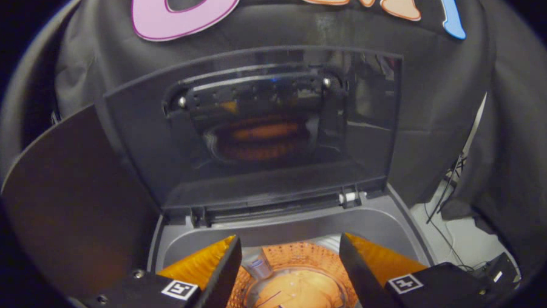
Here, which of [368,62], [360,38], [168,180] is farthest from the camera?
[360,38]

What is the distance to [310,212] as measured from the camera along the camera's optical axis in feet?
0.861

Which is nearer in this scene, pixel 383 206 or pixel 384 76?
pixel 384 76

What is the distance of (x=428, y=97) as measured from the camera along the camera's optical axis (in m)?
0.435

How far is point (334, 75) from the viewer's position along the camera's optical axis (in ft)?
0.621

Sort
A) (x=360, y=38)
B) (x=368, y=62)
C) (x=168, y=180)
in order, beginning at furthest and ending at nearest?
(x=360, y=38), (x=168, y=180), (x=368, y=62)

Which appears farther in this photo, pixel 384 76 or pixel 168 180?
pixel 168 180

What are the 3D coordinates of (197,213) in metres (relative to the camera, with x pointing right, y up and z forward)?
(-0.114, -0.098, 0.266)

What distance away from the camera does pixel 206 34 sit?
328 mm

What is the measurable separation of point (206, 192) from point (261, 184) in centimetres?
7.8

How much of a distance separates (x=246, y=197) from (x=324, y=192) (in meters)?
0.110

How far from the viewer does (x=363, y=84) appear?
0.197 m

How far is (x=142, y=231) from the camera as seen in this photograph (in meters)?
0.223

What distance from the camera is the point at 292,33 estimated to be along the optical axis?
0.341 meters

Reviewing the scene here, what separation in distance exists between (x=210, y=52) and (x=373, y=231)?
482 millimetres

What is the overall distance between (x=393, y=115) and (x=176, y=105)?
10.23 inches

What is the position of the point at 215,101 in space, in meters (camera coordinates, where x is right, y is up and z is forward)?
(-0.059, 0.061, 0.189)

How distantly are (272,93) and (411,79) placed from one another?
452mm

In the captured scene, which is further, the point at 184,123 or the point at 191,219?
the point at 191,219

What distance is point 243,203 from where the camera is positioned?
267 mm

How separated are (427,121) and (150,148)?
2.296ft

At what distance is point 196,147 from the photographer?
0.724 ft

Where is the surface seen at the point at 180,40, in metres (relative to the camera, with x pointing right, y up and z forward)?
(-0.207, 0.279, 0.326)
